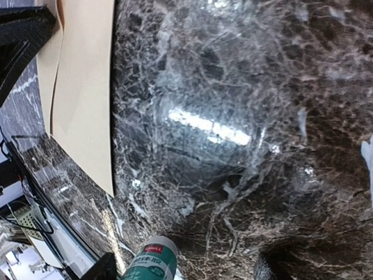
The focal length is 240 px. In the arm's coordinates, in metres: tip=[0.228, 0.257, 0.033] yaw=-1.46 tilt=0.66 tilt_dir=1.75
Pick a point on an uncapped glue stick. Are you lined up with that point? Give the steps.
Uncapped glue stick: at (146, 272)
Spot straight below the gripper: (185, 265)
Error right in the picture ≈ -0.011 m
Error up in the picture ≈ -0.002 m
Picture right, in the arm's axes = (cos(yaw), sin(yaw)) = (cos(-1.46), sin(-1.46)) = (0.111, -0.994)
Picture up, in the arm's axes = (-sin(yaw), cos(yaw)) = (0.994, 0.111)
Move = error right · picture right + error up · picture up = -0.011 · (0.111, -0.994) + (-0.002) · (0.994, 0.111) = (-0.003, 0.011) m
Target = tip + move = (0.228, 0.257) + (-0.003, 0.011) = (0.225, 0.268) m
Length of the move = √((-0.003)² + 0.011²) = 0.011 m
Lined up (within 0.02 m)? 0.011 < 0.02, so yes
